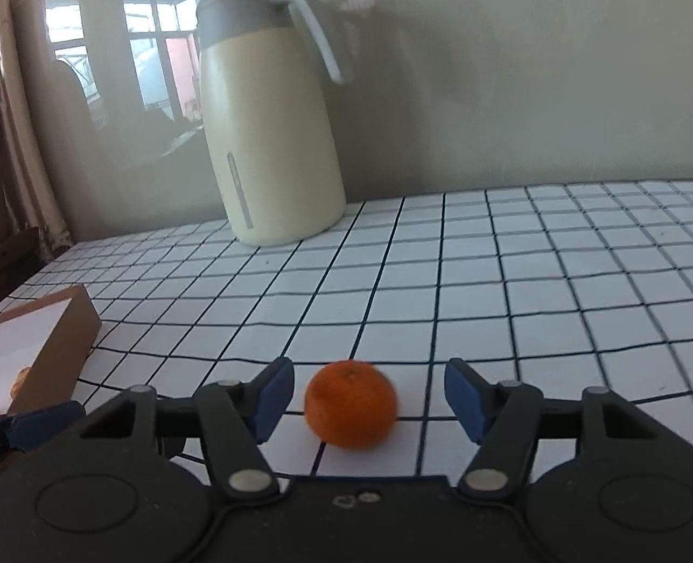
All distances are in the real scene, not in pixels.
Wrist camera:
Prompt: What is the Euclidean distance between pixel (333, 204) and pixel (412, 251)? Reply in plain English.
Response: Just about 116 mm.

Prompt: What is the Euclidean distance between pixel (181, 162) and pixel (67, 24)? Reply in plain English.
Response: Just about 375 mm.

Prompt: What is the Euclidean distance between pixel (48, 424) and pixel (289, 89)? Reply in plain English.
Response: Just about 329 mm.

